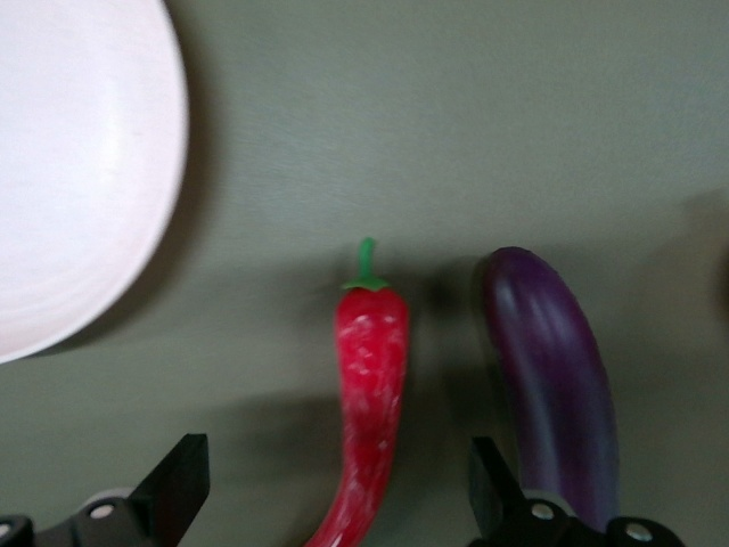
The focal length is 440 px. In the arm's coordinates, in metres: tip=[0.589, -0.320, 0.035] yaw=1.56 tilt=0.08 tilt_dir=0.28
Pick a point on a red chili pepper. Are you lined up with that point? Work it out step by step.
Red chili pepper: pixel (371, 386)
Going straight down, the gripper lands at: (342, 421)
Offset right in the picture: about 0.012 m
Offset up in the picture: about 0.016 m
Picture right, in the arm's axes = (cos(yaw), sin(yaw)) = (cos(1.56), sin(1.56)) = (0.011, 1.000)
Picture up, in the arm's axes = (-sin(yaw), cos(yaw)) = (-1.000, 0.011)
Move = offset right * picture right + offset up * picture up = 0.012 * (0.011, 1.000) + 0.016 * (-1.000, 0.011) = (-0.016, 0.012) m
New position = tip + move = (0.589, -0.320) + (-0.016, 0.012) = (0.573, -0.308) m
Distance to move = sqrt((-0.016)^2 + 0.012^2) = 0.02000 m
Lined up (within 0.02 m)? 0.02000 >= 0.02, so no
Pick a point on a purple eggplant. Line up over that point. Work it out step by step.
Purple eggplant: pixel (553, 377)
Going straight down, the gripper lands at: (342, 421)
Offset right in the picture: about 0.083 m
Offset up in the picture: about 0.020 m
Picture right, in the arm's axes = (cos(yaw), sin(yaw)) = (cos(1.56), sin(1.56)) = (0.011, 1.000)
Picture up, in the arm's axes = (-sin(yaw), cos(yaw)) = (-1.000, 0.011)
Move = offset right * picture right + offset up * picture up = 0.083 * (0.011, 1.000) + 0.020 * (-1.000, 0.011) = (-0.019, 0.083) m
New position = tip + move = (0.589, -0.320) + (-0.019, 0.083) = (0.570, -0.237) m
Distance to move = sqrt((-0.019)^2 + 0.083^2) = 0.085 m
Lined up before moving (within 0.02 m)? 0.085 >= 0.02, so no
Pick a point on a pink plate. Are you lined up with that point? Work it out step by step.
Pink plate: pixel (67, 171)
Going straight down, the gripper lands at: (342, 421)
Offset right in the picture: about -0.110 m
Offset up in the picture: about 0.105 m
Picture right, in the arm's axes = (cos(yaw), sin(yaw)) = (cos(1.56), sin(1.56)) = (0.011, 1.000)
Picture up, in the arm's axes = (-sin(yaw), cos(yaw)) = (-1.000, 0.011)
Move = offset right * picture right + offset up * picture up = -0.110 * (0.011, 1.000) + 0.105 * (-1.000, 0.011) = (-0.106, -0.109) m
New position = tip + move = (0.589, -0.320) + (-0.106, -0.109) = (0.483, -0.429) m
Distance to move = sqrt((-0.106)^2 + (-0.109)^2) = 0.152 m
Lined up (within 0.02 m)? 0.152 >= 0.02, so no
